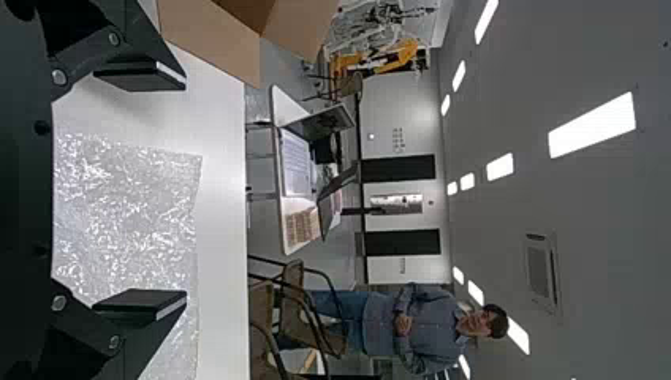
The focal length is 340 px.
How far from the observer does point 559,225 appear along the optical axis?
3.418 m

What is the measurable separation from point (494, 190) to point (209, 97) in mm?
5539

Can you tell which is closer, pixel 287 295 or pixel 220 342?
pixel 220 342

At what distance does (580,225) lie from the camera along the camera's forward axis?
3056mm

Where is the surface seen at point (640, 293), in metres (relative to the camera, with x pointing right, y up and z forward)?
(2.081, -0.730, 2.366)

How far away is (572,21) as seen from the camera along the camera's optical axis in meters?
3.067

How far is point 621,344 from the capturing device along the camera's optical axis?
256.9 centimetres

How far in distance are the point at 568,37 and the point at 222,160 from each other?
3697 mm

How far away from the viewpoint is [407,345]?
89.71 inches

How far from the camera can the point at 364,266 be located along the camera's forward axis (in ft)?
29.502

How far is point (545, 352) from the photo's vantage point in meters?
3.844

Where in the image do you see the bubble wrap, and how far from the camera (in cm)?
(125, 209), 32.5 cm

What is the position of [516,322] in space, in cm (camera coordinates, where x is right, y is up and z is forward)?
(241.9, -183.3, 467.5)

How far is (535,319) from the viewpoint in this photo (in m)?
4.069

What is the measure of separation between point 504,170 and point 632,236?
2.571 meters

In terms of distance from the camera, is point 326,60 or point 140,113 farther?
point 326,60

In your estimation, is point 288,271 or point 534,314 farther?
point 534,314

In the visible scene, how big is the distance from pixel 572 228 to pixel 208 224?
359.6cm
